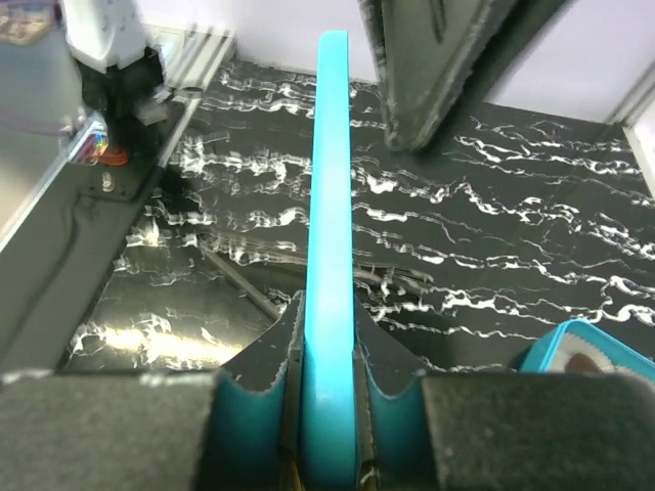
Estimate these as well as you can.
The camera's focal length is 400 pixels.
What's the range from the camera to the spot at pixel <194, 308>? Around 42.7cm
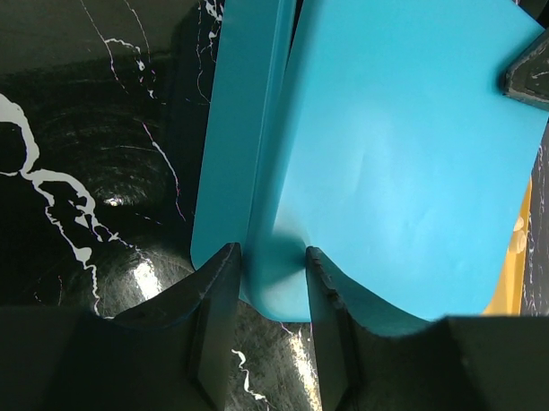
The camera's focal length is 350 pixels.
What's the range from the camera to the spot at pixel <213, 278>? Around 10.1cm
